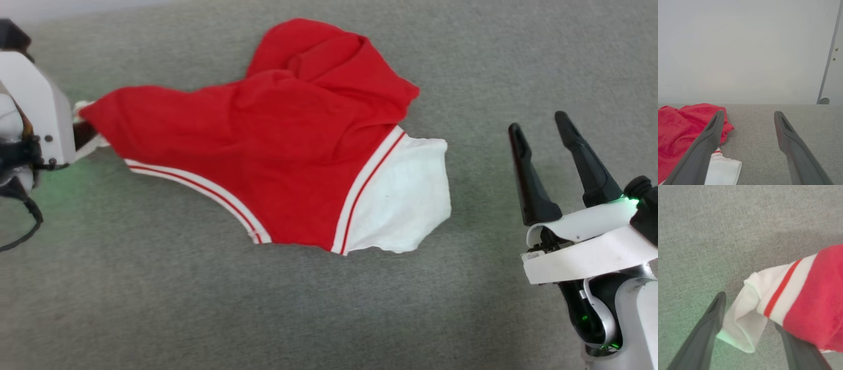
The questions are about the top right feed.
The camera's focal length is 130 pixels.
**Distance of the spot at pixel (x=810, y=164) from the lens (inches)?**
~2.4 in

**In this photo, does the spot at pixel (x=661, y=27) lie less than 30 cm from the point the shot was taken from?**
no

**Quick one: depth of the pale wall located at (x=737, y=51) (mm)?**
~479 mm

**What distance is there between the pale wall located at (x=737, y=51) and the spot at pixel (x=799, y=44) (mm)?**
~225 mm

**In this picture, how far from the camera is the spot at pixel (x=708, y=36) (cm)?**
~45.8 cm

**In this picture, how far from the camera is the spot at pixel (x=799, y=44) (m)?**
~0.452 m

